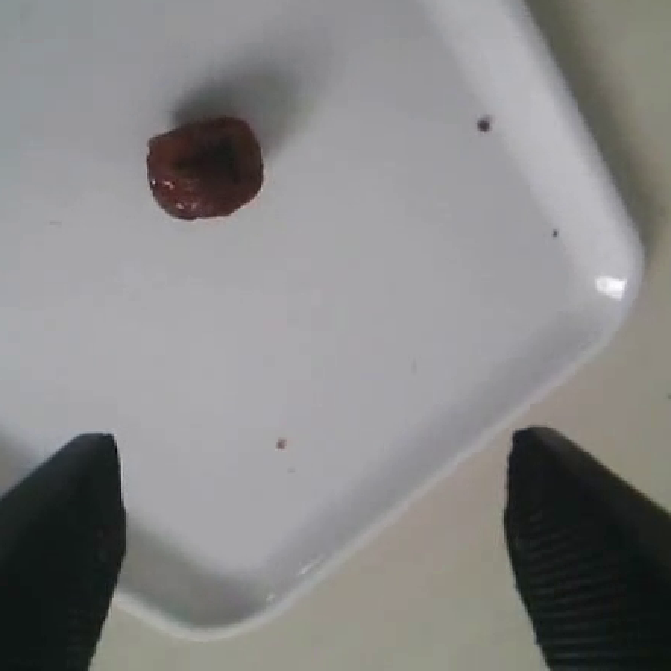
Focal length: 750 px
For the fingers to line up with the white tray at column 424, row 267, the hand should shift 34mm to the right.
Along where the gripper points, the separation between its tips and the white tray at column 424, row 267 is 109mm.
